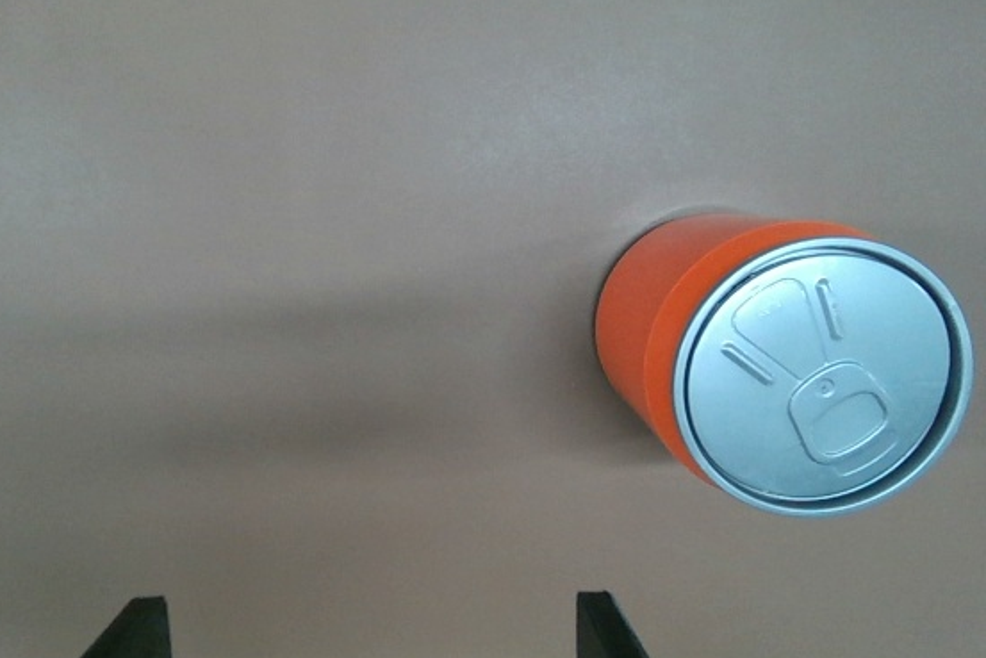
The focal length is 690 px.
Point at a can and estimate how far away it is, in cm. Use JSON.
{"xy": [794, 357], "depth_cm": 38.7}
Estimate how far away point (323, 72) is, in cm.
56.6
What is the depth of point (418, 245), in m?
0.592
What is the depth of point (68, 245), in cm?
61.0
